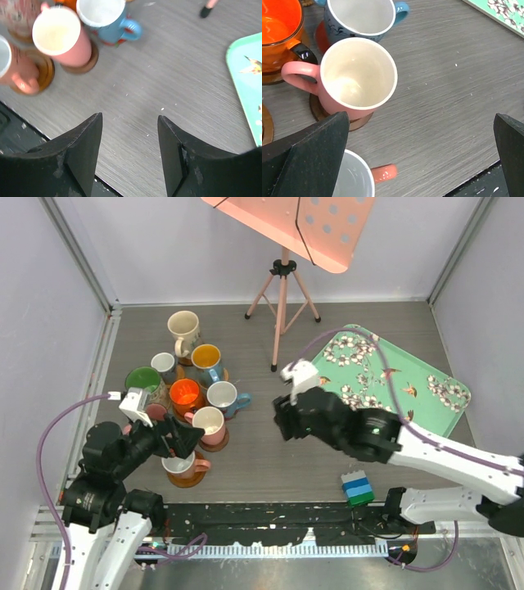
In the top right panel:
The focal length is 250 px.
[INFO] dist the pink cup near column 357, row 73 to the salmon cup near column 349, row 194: 14 cm
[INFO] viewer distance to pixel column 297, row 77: 30 cm
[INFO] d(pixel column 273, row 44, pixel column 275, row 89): 9 cm
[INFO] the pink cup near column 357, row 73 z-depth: 31 cm
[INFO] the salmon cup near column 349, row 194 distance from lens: 25 cm
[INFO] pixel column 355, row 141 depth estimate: 36 cm
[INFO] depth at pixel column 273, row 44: 26 cm
